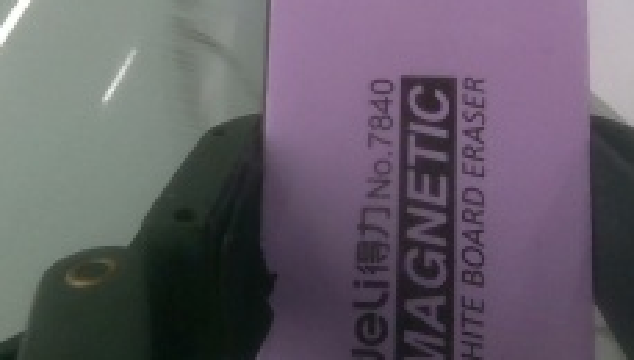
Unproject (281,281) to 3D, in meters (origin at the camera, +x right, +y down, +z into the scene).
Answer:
(-0.004, 0.013, 0.081)

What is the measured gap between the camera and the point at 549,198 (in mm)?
78

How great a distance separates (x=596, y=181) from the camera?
7.8 cm

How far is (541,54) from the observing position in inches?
3.12

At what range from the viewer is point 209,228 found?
68 millimetres

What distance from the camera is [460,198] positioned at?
0.258ft

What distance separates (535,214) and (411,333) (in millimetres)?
22

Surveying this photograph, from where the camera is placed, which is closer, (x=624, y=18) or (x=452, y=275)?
(x=452, y=275)

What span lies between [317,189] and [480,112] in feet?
0.080

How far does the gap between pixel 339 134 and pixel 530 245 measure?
0.029 m

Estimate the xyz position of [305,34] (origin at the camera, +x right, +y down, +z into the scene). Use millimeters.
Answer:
(-1, -21, 84)

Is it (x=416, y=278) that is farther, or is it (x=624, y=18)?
(x=624, y=18)

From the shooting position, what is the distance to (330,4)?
8.3cm

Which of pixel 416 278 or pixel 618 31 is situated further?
pixel 618 31

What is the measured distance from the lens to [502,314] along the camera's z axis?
7.8cm

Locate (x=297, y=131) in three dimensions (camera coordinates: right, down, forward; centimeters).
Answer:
(-0.2, -0.7, 8.2)

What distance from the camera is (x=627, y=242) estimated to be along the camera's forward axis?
0.072 metres

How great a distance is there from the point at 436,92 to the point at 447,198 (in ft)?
0.047

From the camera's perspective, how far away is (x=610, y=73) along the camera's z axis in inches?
11.52

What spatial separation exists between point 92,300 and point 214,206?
0.052 feet

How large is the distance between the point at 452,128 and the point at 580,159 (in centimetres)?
1.7
